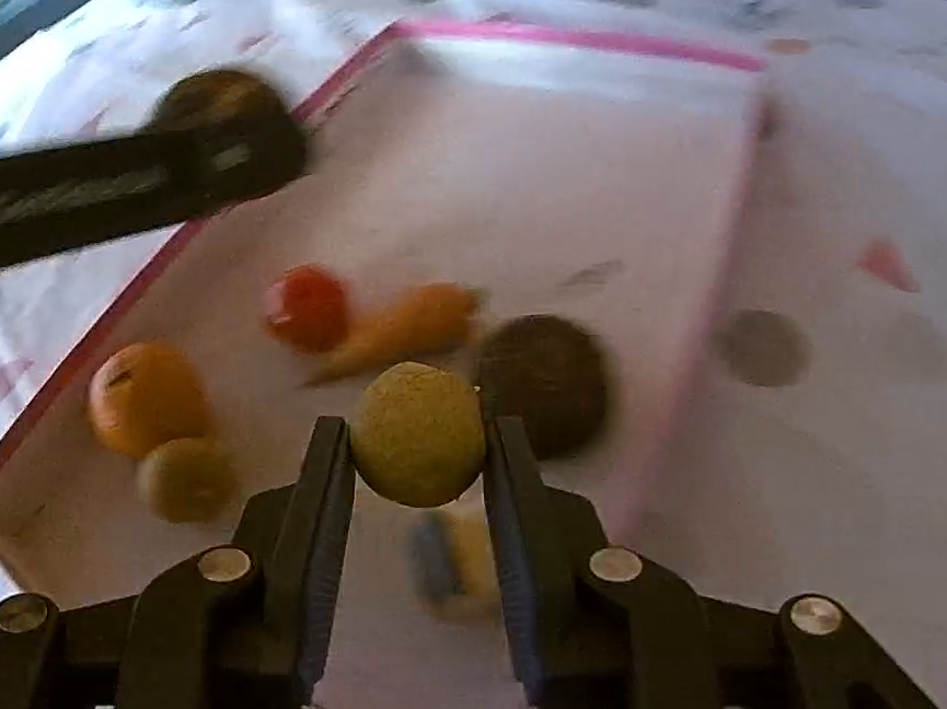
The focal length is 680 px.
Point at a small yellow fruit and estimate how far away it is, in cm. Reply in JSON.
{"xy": [416, 432], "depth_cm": 10.8}
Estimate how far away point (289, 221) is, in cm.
27.6
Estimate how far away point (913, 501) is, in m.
0.141
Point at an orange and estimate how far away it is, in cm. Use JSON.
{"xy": [148, 398], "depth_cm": 18.9}
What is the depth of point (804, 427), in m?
0.166
